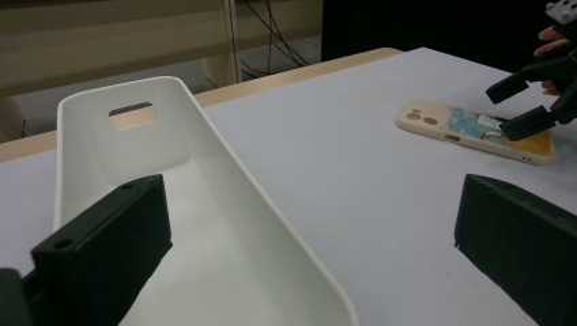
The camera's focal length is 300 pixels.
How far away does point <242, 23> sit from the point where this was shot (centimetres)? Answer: Around 162.8 cm.
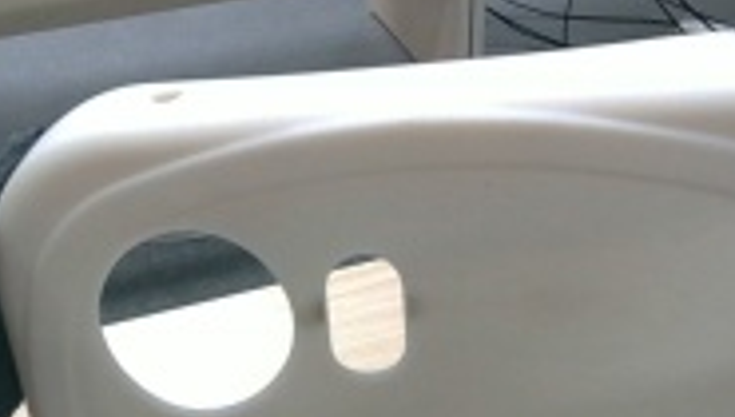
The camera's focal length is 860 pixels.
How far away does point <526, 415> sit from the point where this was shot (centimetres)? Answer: Around 8.6 cm.
